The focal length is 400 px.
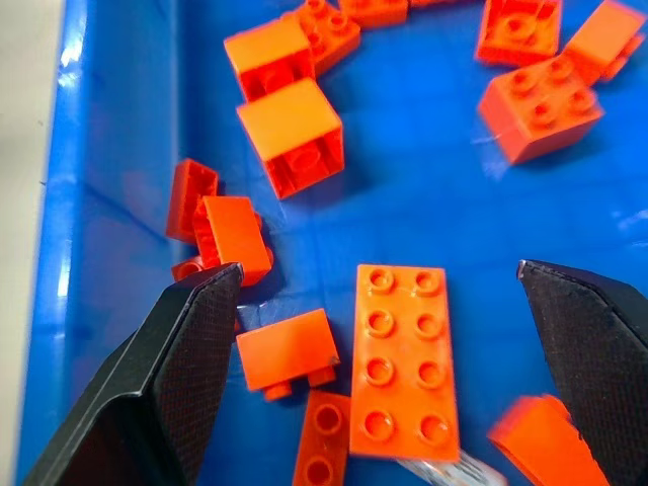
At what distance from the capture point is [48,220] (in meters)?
0.101

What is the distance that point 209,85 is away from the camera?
0.180 m

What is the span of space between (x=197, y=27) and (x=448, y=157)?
133mm

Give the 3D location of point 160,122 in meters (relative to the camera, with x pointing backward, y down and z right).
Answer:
(-0.160, -0.048, -0.064)

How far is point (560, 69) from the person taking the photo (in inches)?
5.91

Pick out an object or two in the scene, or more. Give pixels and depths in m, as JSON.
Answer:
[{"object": "long eight-stud block", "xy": [402, 358], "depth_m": 0.118}]

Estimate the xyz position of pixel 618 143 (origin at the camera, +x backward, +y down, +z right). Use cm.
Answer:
(-15.6, -3.9, 11.8)

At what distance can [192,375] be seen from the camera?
7.0 cm

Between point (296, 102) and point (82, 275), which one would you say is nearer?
point (82, 275)

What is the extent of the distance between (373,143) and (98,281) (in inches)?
4.44

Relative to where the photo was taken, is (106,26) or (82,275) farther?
(106,26)

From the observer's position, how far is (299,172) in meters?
0.152

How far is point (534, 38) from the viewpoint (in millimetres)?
166

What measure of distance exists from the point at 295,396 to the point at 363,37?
157mm

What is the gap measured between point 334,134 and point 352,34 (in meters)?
0.067

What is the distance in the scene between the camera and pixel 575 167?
0.505 ft

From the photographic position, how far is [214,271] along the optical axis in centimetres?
9.2
